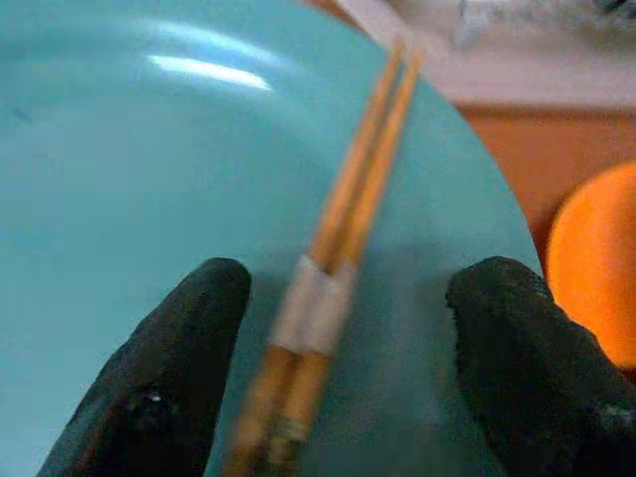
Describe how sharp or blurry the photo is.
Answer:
The photo is blurry overall, with soft edges on most things in view.
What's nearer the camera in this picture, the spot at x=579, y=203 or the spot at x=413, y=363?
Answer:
the spot at x=413, y=363
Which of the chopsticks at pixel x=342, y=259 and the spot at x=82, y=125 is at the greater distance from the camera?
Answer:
the spot at x=82, y=125
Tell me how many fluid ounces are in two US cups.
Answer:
Two US cups hold 16 US fluid ounces.
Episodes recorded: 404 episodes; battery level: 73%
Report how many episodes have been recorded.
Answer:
404 episodes
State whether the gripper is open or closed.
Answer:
The gripper is open, with a wide gap between its two fingers.
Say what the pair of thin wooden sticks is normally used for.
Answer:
Picking up and eating food
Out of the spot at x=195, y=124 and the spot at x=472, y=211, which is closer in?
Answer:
the spot at x=472, y=211
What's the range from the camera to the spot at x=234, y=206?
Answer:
about 128 mm
